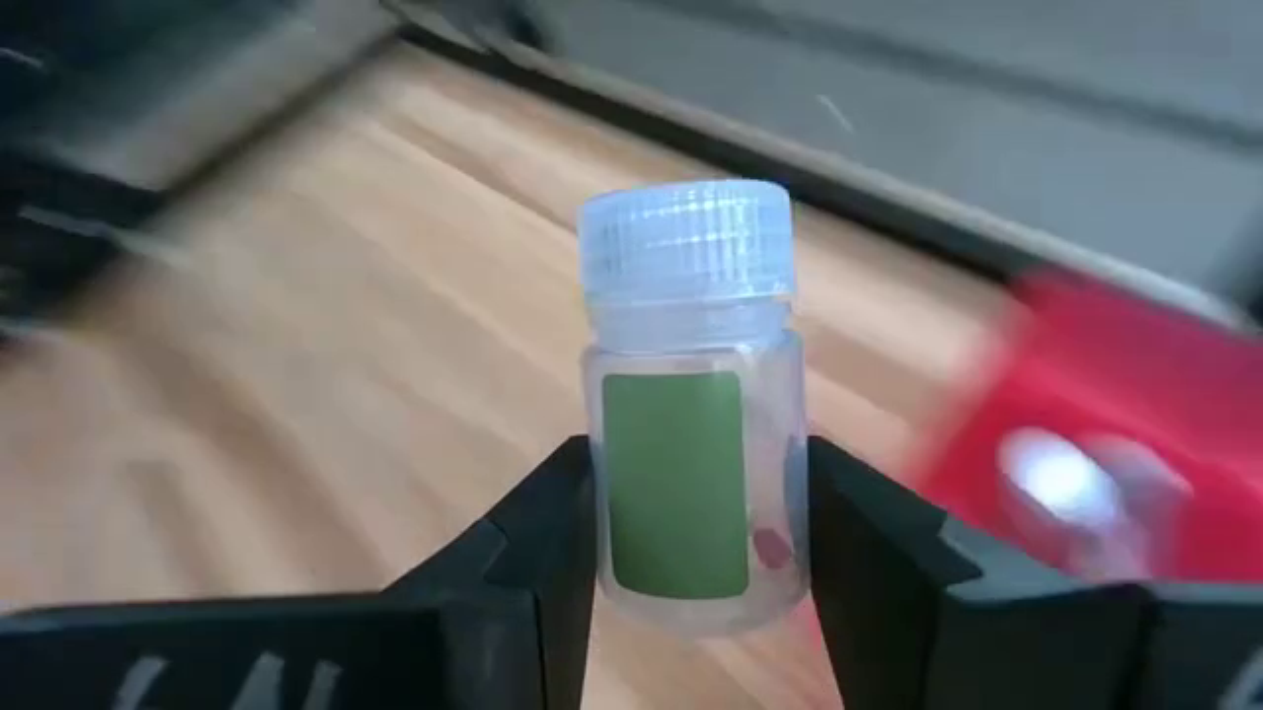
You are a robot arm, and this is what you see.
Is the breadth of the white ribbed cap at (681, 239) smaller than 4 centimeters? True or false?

true

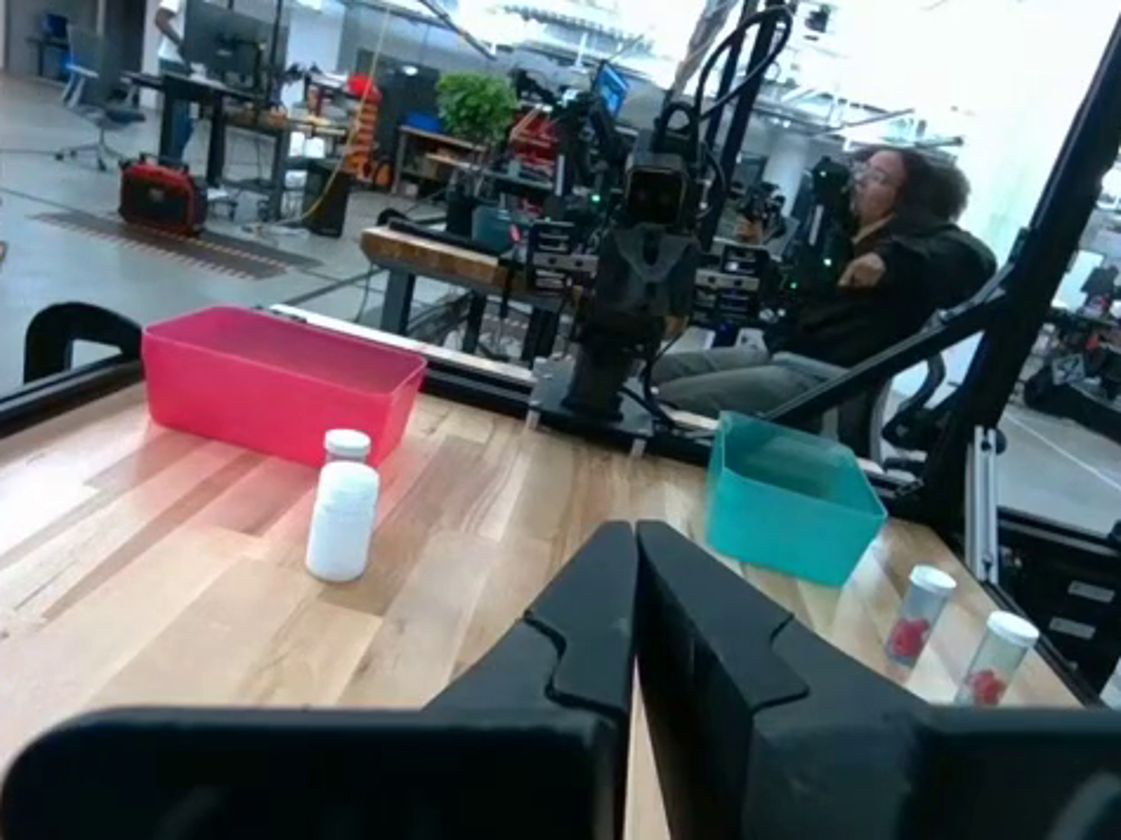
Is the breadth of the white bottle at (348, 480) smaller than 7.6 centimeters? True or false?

true

